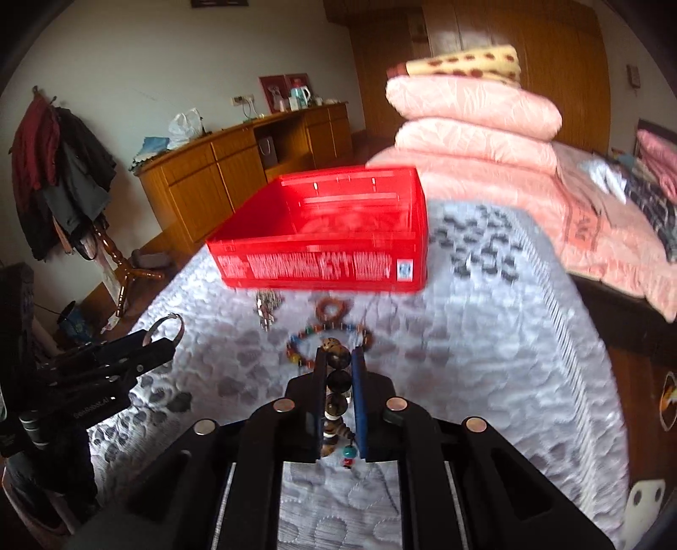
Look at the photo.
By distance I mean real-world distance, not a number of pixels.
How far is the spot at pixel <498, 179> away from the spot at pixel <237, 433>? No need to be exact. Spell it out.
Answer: Eight hundred sixty-five millimetres.
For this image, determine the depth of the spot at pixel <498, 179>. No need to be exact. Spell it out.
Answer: Six hundred forty-one millimetres.
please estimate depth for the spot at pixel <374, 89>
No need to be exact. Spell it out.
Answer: Three thousand one hundred seven millimetres.
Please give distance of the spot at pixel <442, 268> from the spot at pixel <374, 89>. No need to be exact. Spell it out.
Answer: Four thousand one hundred sixty-one millimetres.
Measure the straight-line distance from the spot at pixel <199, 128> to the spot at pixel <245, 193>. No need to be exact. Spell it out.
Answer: Six hundred thirteen millimetres.
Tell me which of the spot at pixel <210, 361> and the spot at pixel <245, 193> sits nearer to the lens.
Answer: The spot at pixel <210, 361>.
